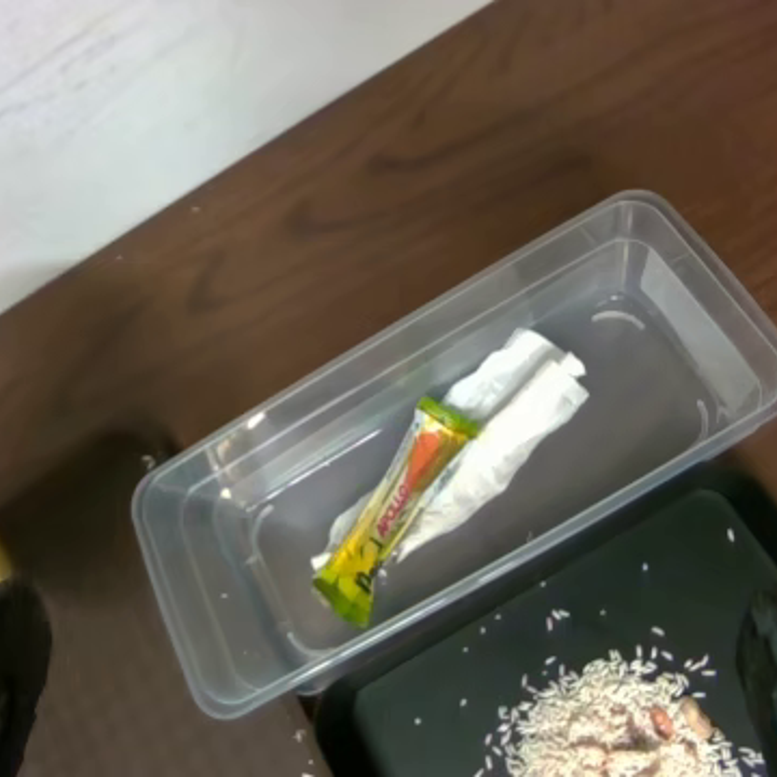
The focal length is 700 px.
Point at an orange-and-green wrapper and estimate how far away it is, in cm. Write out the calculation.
Pixel: (441, 432)
Endpoints: (335, 611), (449, 408)
Apparent size = √((449 - 335)² + (611 - 408)²) = 233 px
Physical size ≈ 13.6 cm
Distance from the camera = focal length × physical size / apparent size = 700 × 13.6 / 233 = 40.9 cm
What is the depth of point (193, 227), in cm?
54.9
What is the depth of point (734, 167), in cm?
44.9
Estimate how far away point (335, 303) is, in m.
0.496
